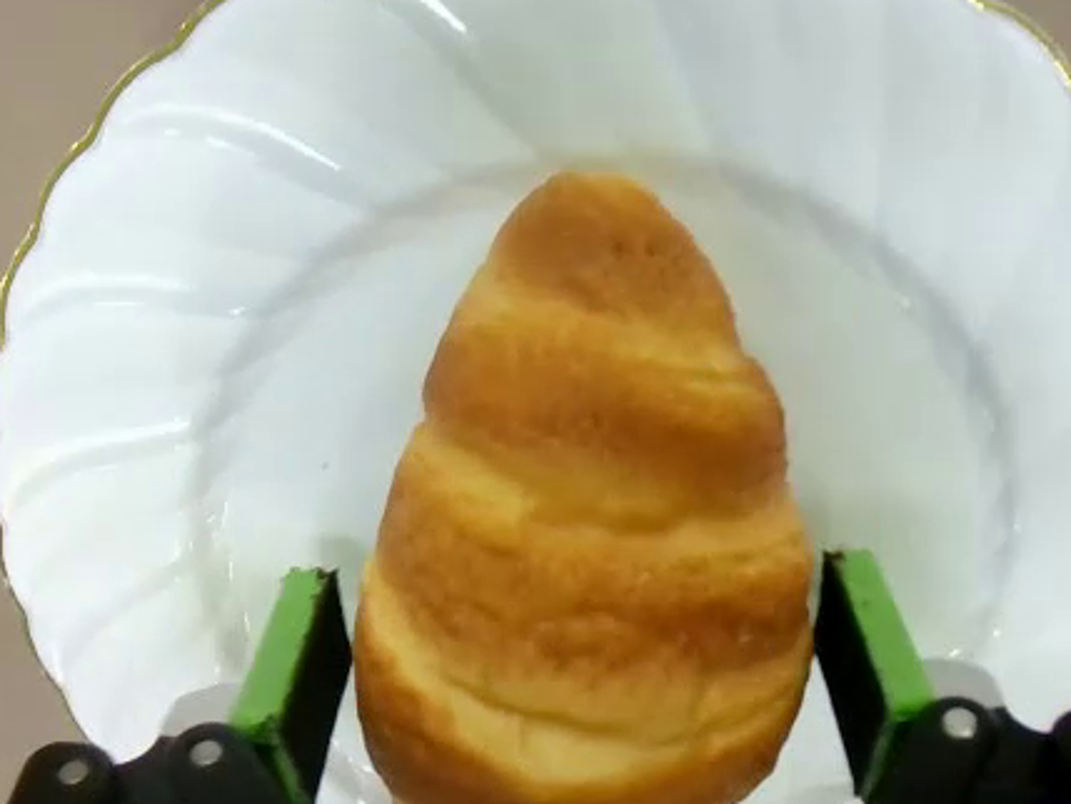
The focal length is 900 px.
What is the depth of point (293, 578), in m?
0.14
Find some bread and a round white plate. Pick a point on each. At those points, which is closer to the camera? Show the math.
Bread: at (585, 550), depth ≈ 10.8 cm
Round white plate: at (238, 223), depth ≈ 12.9 cm
Compare the depths: 10.8 < 12.9
Closer: bread
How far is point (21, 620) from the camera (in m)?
0.17
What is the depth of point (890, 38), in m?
0.11
